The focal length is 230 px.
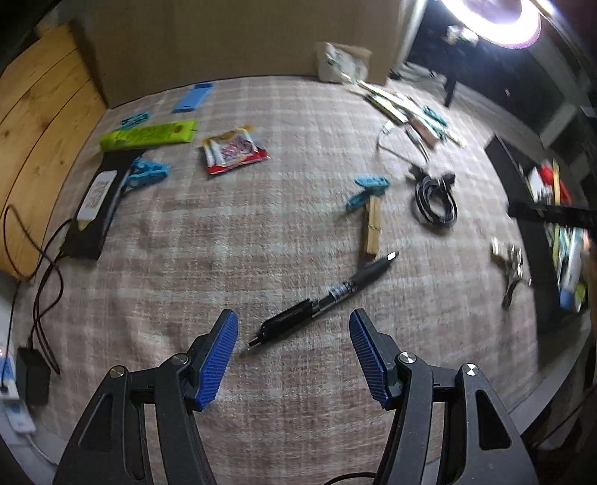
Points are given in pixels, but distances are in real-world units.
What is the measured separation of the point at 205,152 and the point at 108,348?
8.96 inches

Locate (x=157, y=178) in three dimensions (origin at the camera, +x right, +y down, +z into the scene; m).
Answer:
(-0.150, -0.081, 0.208)

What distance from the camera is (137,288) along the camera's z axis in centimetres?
16.7

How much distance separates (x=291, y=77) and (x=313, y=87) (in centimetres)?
5.2

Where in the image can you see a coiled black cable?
(435, 203)

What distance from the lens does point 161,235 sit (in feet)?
0.61

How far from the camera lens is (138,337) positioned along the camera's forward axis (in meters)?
0.15

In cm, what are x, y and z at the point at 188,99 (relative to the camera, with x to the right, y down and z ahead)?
(-16.3, -23.7, 26.7)

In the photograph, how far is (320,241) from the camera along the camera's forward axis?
0.645ft

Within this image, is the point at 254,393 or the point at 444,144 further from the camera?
the point at 444,144

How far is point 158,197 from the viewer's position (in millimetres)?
202

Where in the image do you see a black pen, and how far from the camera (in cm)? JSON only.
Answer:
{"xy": [323, 303], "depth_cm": 17.0}

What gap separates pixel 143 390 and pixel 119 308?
0.464ft

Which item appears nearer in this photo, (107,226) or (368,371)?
(368,371)

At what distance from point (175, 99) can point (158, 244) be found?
10.55 inches

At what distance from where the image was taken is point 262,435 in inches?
5.24

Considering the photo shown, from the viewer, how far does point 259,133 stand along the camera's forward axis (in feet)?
0.80

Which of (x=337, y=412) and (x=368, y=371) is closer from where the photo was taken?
(x=368, y=371)

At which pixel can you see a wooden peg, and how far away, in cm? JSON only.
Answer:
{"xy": [372, 230], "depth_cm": 19.1}

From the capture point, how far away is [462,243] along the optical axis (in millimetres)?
210
